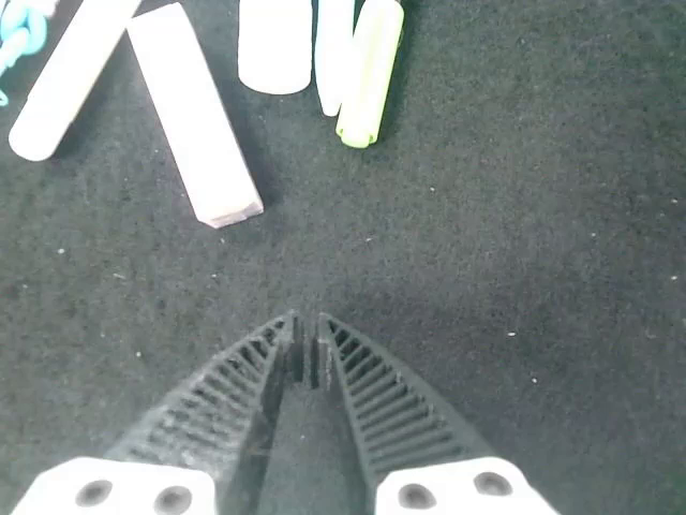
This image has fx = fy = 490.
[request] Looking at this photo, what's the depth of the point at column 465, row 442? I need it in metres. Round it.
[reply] 0.09 metres.
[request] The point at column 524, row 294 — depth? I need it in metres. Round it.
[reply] 0.14 metres.
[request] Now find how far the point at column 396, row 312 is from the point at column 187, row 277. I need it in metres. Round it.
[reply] 0.06 metres.
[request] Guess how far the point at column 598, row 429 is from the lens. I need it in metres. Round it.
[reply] 0.14 metres.
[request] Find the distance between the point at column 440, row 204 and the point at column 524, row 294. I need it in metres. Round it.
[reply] 0.04 metres.
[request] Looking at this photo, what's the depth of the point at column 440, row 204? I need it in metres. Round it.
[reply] 0.14 metres.
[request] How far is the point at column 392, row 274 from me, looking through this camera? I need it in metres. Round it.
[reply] 0.14 metres.
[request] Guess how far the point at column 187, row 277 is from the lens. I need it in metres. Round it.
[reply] 0.14 metres.
